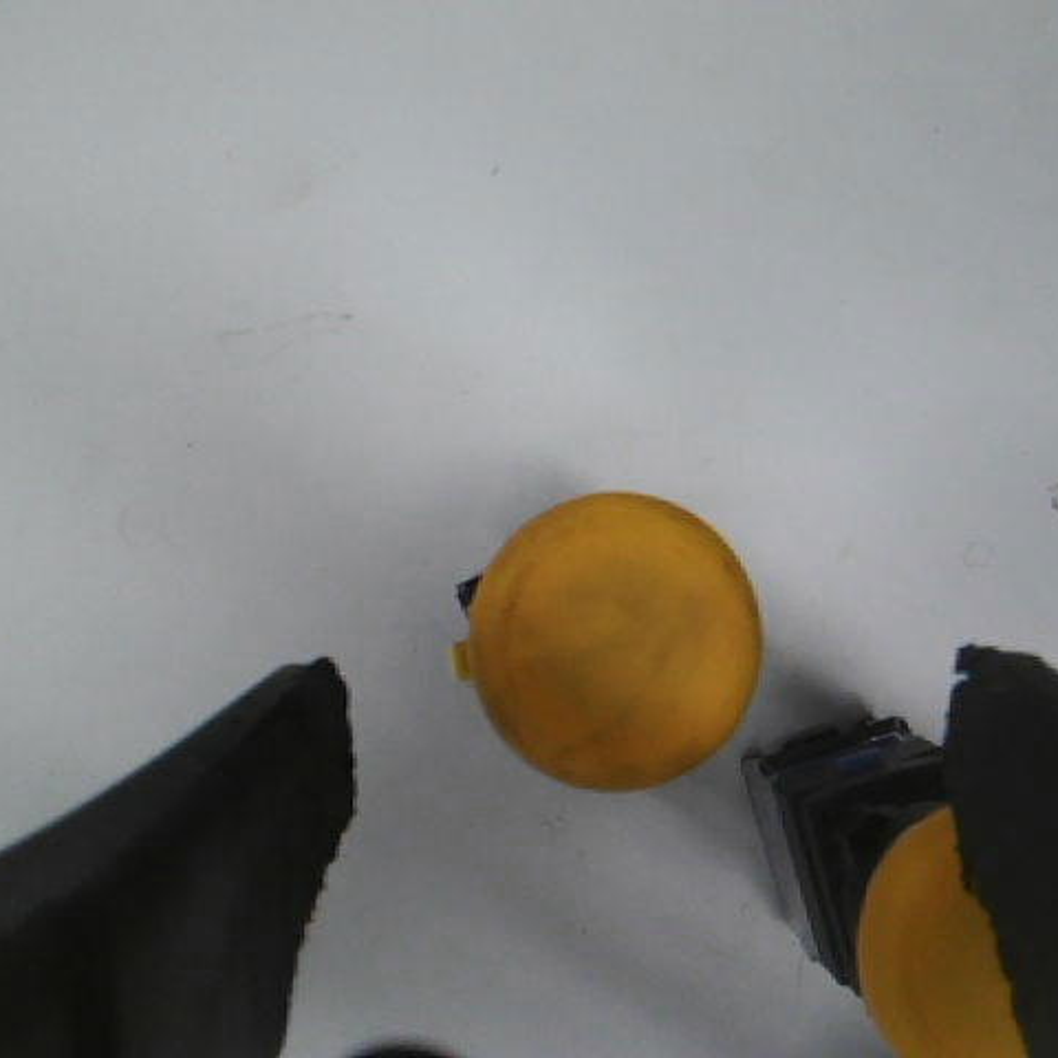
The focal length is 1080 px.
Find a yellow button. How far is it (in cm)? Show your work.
Pixel: (613, 651)
Edge pixels: (550, 510), (681, 772)
Size in the image = √((681 - 550)² + (772 - 510)²) = 293 px
Real size ≈ 3.8 cm
Distance = focal length · real size / size in the image = 1080 · 3.8 / 293 = 14.0 cm
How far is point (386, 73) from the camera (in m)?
0.217
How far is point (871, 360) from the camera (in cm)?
22.6
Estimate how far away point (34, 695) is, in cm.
19.7
